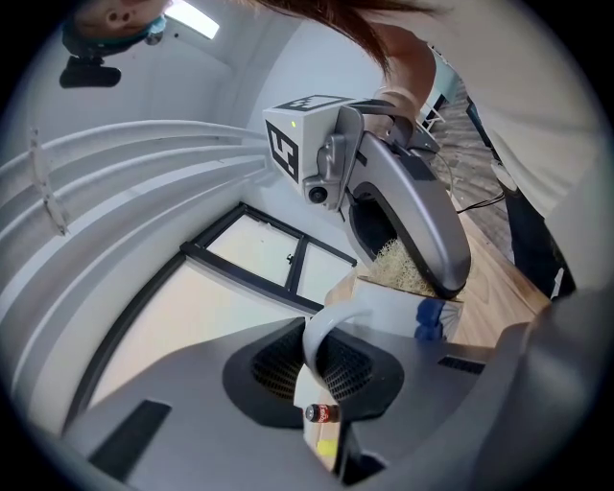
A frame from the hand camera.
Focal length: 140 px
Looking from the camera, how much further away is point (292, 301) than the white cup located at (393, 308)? 93.7 centimetres
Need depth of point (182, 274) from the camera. 82.5 centimetres
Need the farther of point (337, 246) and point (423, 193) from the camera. Point (337, 246)
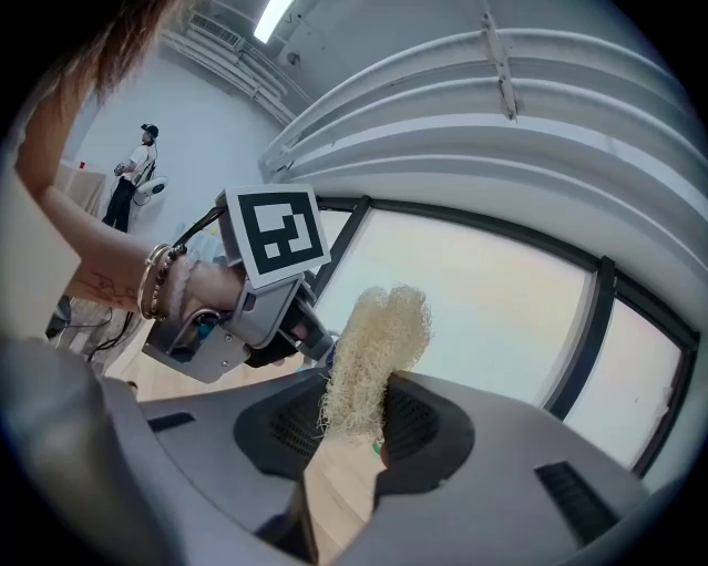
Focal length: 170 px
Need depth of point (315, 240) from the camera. 12.2 centimetres
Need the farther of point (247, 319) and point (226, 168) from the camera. Point (226, 168)
